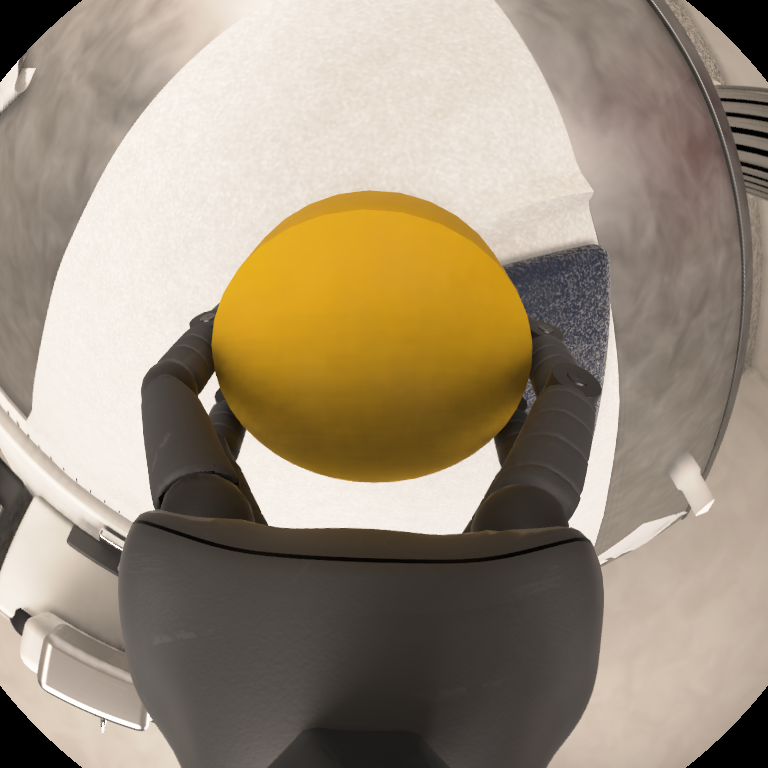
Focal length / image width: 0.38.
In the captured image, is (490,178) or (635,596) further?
(635,596)

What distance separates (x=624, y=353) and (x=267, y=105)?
15.22 inches

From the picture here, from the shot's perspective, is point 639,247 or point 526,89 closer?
point 526,89

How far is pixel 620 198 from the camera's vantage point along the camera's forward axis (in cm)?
15.0

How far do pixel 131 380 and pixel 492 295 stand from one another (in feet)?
1.229

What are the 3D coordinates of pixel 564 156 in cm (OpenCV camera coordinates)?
(13.0, -16.3, 13.8)

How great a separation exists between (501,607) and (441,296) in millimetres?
63

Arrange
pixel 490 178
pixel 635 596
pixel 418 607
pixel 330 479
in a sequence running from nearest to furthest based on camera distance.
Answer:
pixel 418 607, pixel 490 178, pixel 330 479, pixel 635 596

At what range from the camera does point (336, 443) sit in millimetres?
90

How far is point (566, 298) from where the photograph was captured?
183mm

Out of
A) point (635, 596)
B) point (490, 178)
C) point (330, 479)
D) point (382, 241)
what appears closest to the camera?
point (382, 241)

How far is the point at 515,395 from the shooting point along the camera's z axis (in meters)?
0.094

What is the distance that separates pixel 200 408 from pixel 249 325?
0.026 m

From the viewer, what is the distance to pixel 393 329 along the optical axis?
69mm

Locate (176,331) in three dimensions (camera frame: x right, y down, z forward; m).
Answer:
(-0.193, -0.049, 0.224)

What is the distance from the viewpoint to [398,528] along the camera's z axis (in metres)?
0.442

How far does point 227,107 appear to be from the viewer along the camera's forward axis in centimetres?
11.7

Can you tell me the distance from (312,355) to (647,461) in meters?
0.609

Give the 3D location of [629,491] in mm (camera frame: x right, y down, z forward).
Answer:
(520, 228, 441)

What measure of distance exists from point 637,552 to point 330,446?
105.72 inches

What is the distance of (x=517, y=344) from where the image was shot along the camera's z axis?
0.081m

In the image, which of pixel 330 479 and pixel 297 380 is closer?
pixel 297 380

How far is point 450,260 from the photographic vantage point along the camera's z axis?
0.067 meters
